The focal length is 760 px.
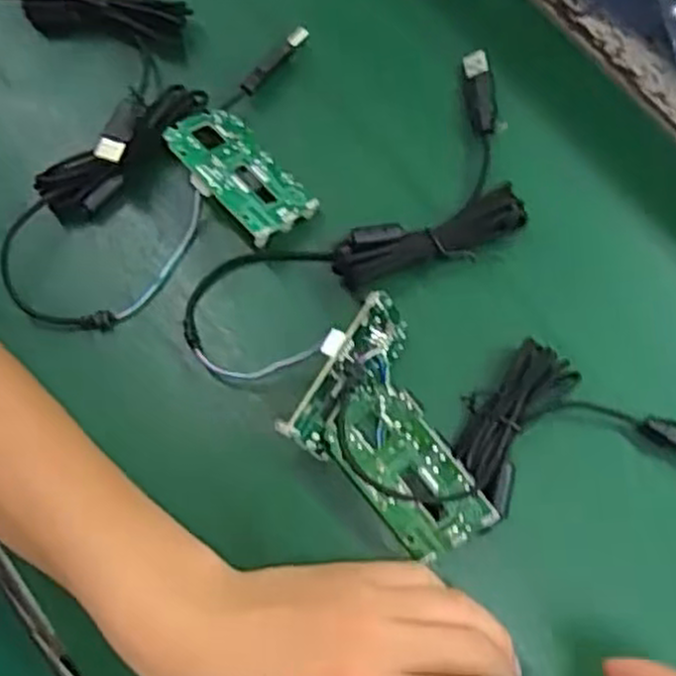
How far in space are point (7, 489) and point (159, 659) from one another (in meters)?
0.093

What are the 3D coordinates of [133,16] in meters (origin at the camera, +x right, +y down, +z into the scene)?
(-0.116, -0.181, 0.434)

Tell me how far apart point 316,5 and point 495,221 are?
19.0 centimetres

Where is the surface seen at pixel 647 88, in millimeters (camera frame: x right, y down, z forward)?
(168, -135, 421)

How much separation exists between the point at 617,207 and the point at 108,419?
0.960ft

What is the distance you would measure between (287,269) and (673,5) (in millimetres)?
244

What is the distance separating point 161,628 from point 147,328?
15.6 centimetres

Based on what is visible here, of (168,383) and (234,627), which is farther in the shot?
(168,383)

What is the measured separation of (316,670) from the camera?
289 mm

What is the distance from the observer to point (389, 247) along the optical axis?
1.275ft

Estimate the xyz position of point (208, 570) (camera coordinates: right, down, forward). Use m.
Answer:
(-0.056, 0.100, 0.325)

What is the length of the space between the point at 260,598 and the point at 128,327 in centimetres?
16.0

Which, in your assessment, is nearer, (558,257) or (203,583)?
(203,583)

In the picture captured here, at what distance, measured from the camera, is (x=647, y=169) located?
408 millimetres

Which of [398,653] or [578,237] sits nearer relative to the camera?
[398,653]

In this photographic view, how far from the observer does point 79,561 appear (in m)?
0.309

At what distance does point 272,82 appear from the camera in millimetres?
428

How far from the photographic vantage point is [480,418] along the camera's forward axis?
370mm

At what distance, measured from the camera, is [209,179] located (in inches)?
15.30

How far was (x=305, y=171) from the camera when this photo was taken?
41.2 centimetres

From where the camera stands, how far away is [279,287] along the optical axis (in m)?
0.403
